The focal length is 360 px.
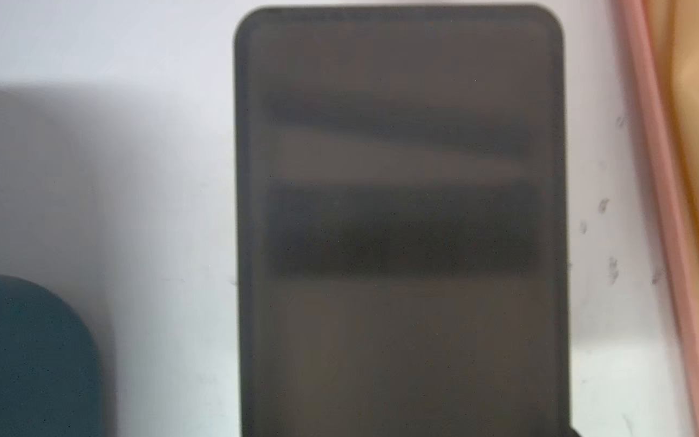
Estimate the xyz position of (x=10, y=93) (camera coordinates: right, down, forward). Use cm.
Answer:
(-13.4, -4.6, 17.4)

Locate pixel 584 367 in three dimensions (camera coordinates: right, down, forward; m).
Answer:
(0.093, 0.055, 0.128)

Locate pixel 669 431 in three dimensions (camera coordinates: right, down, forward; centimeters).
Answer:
(12.5, 7.8, 12.0)

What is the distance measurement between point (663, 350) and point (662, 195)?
0.058 m

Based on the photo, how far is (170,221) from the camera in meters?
0.158

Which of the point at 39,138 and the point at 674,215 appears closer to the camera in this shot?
the point at 674,215

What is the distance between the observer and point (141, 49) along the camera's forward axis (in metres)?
0.169

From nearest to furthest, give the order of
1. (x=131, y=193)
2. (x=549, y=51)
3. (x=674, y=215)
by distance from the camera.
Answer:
(x=549, y=51) → (x=674, y=215) → (x=131, y=193)

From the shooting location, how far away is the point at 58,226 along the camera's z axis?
0.164m

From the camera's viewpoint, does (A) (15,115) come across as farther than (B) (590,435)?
Yes

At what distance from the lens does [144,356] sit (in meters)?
0.153

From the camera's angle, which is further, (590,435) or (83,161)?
(83,161)

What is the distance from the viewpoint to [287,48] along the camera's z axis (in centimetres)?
8.0

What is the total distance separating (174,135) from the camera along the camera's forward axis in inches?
6.39

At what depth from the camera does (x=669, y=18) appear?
125mm

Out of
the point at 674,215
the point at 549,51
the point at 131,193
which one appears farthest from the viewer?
the point at 131,193

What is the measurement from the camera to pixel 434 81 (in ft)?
0.246

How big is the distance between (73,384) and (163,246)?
5.3 centimetres

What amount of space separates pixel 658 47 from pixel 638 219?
6.2cm

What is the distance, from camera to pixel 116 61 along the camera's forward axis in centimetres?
17.0

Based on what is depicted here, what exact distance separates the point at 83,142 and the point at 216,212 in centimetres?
6.0

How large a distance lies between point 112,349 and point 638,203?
216 millimetres
